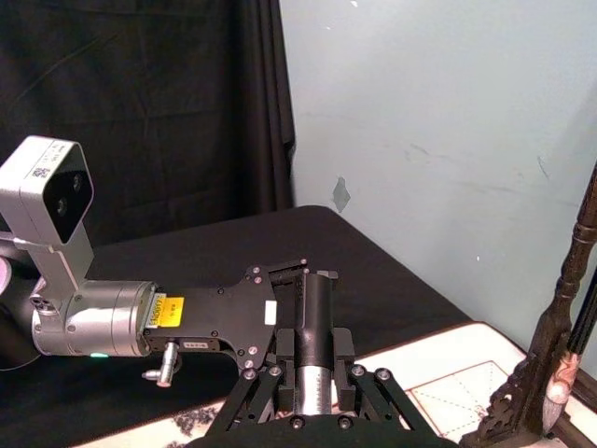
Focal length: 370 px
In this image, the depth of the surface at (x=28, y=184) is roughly 16.2 cm.
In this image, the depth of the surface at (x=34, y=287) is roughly 26.5 cm.
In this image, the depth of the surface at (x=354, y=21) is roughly 56.3 cm.
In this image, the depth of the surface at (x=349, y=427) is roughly 10.0 cm.
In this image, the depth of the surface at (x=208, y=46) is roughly 79.9 cm.
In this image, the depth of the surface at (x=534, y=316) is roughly 38.0 cm.
